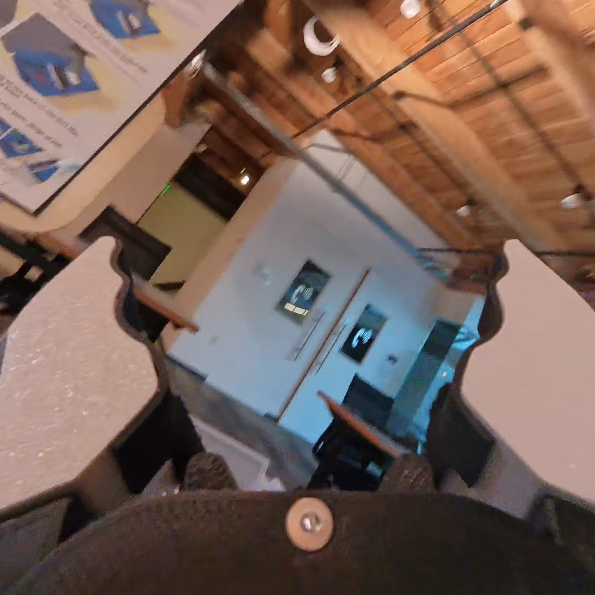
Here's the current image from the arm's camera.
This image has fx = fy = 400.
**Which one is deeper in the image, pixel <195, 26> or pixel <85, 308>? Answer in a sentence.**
I think pixel <195, 26>.

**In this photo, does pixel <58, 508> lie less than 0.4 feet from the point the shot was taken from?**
Yes.

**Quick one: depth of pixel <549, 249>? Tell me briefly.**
Depth: 13.4 feet.

